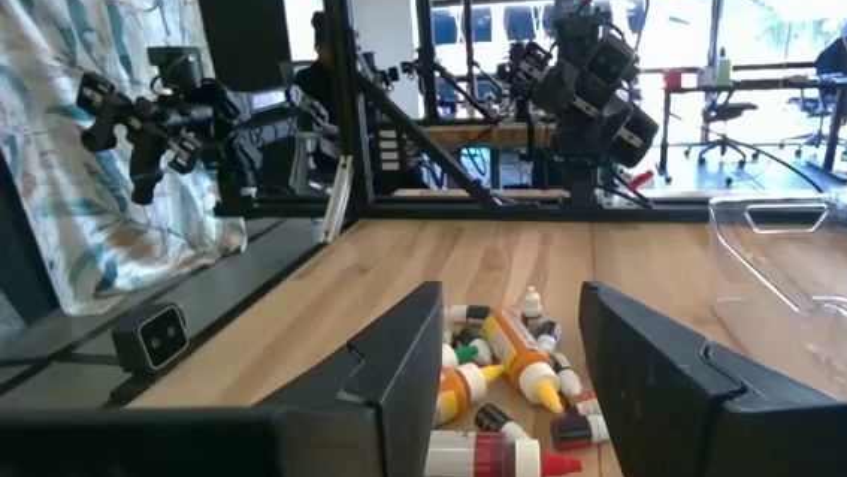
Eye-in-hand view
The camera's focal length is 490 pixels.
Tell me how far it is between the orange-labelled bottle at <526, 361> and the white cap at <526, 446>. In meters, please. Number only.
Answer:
0.085
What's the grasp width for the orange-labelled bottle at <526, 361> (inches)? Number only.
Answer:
1.3
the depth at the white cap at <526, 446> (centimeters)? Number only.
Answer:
28.6
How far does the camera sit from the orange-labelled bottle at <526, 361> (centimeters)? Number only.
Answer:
36.5
